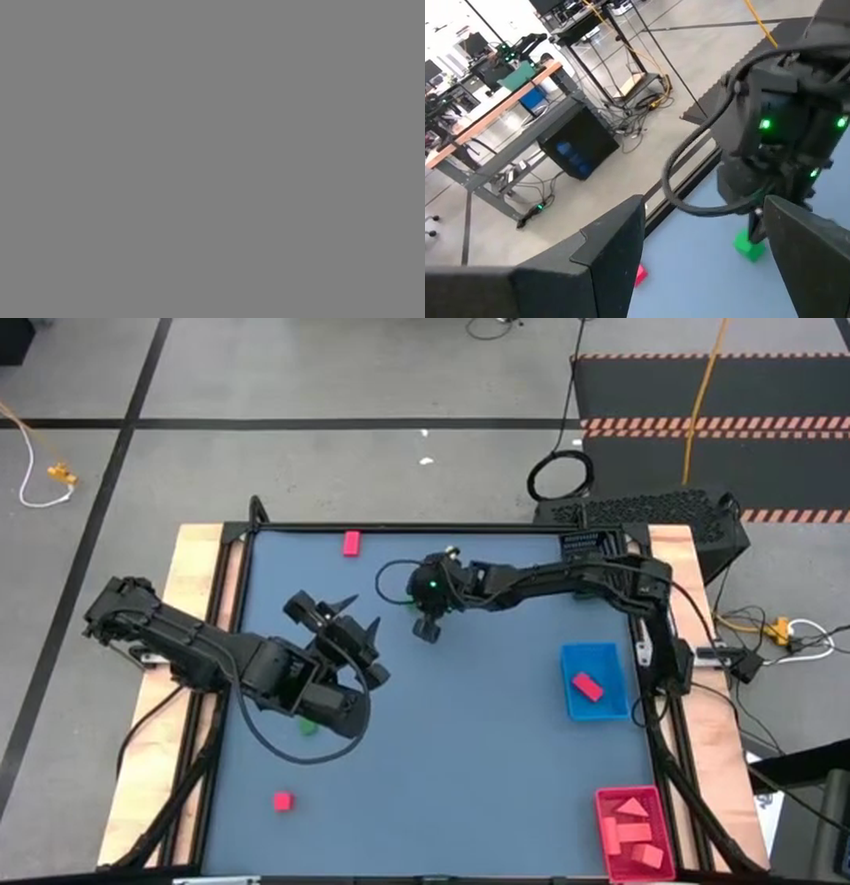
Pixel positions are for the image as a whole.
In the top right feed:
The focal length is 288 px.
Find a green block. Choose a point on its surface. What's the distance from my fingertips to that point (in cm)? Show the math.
Where the fingertips would meet: pixel (707, 212), depth ~ 11.0 cm
Green block: pixel (751, 247), depth ~ 39.6 cm
Ahead = object depth - fingertip depth = 39.6 - 11.0 = 28.6 cm
Right of the fingertips ~ 8.8 cm
Down from the fingertips ~ 10.0 cm
Straight-line distance = sqrt(ahead**2 + right**2 + down**2) = sqrt(28.6**2 + 8.8**2 + 10.0**2) = 31.5 cm
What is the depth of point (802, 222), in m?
0.08
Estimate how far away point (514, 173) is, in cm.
270.6
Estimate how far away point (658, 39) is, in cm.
432.1
